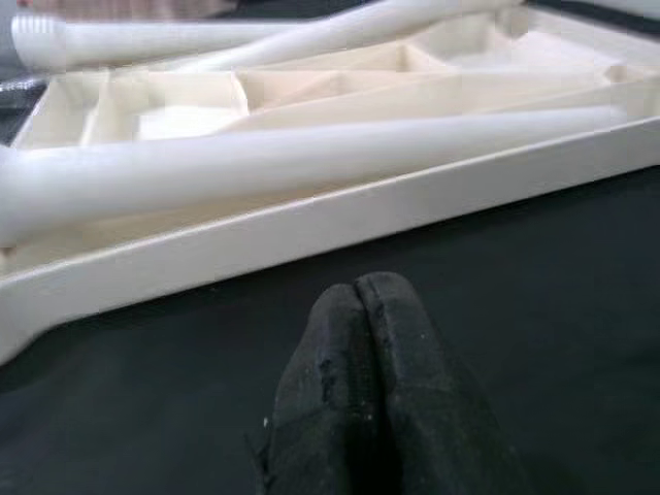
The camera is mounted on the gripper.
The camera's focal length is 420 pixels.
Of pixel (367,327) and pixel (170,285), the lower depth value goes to pixel (367,327).
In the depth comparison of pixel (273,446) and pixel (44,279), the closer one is pixel (273,446).
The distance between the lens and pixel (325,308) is 74 mm.
